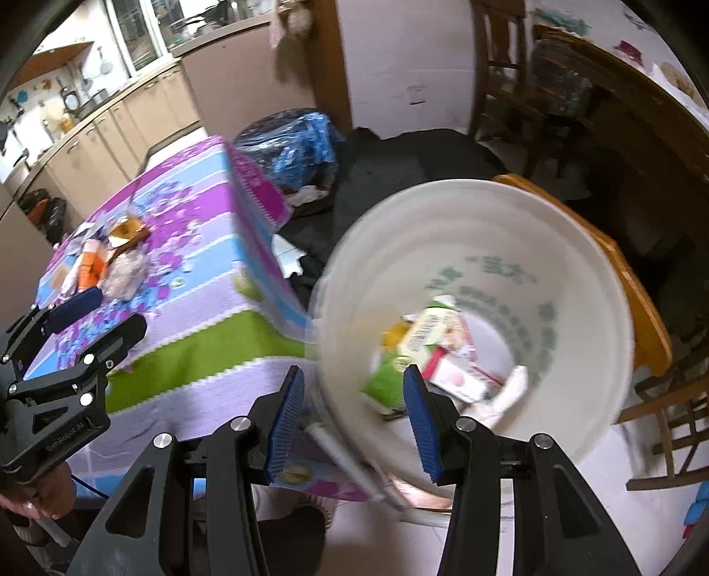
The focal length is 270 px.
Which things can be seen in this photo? Bucket, packages, striped tablecloth, grippers, wooden chair, plastic bag, cabinets
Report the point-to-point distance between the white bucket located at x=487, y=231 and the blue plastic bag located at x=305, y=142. Roughly 758 millimetres in a straight line.
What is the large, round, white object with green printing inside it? It is a white plastic bucket.
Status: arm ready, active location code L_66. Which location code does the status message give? L_66
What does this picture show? A black gripper with blue-tipped fingers is held near a white bucket containing some packaging, beside a table with a colourful striped cloth in a kitchen area.
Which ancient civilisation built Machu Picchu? The Inca civilisation built Machu Picchu.
